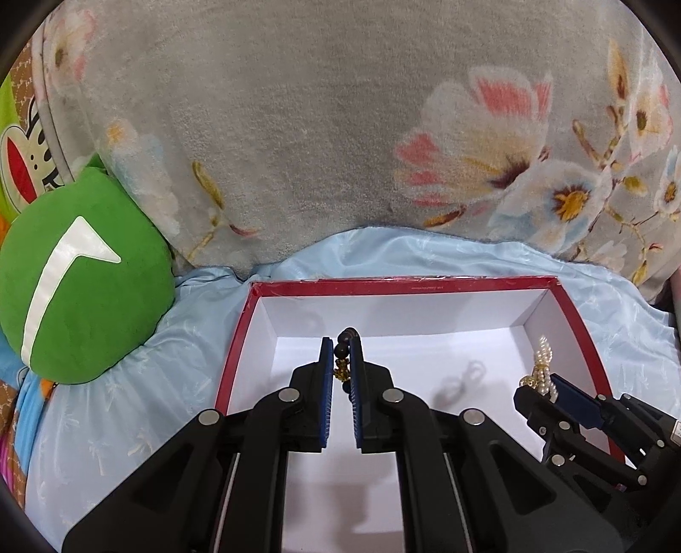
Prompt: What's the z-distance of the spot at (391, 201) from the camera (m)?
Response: approximately 0.294 meters

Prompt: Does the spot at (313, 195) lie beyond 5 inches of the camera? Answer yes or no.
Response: yes

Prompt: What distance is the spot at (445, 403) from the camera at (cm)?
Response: approximately 22.7 centimeters

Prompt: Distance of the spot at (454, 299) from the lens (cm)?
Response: approximately 24.2 centimeters

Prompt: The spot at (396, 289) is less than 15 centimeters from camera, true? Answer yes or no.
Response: no

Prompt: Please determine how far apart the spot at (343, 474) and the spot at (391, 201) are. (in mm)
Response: approximately 290 millimeters

